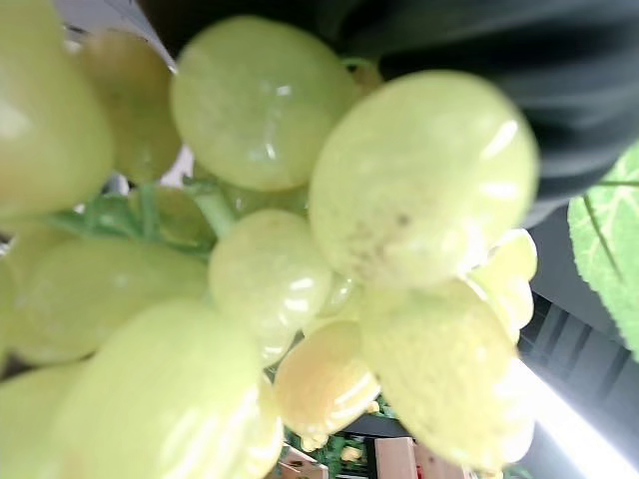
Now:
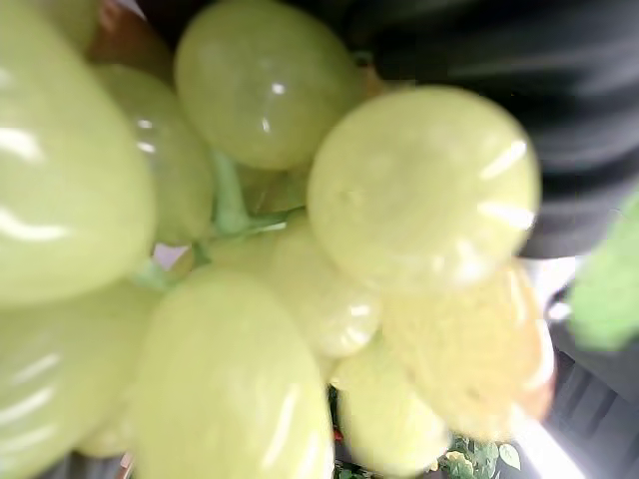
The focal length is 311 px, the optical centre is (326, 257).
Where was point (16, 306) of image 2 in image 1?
out of view
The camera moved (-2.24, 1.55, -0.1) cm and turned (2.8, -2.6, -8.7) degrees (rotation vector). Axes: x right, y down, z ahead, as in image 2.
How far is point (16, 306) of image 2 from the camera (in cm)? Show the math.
Match in image 1: out of view, so can't triangulate
Estimated depth: about 7.3 cm
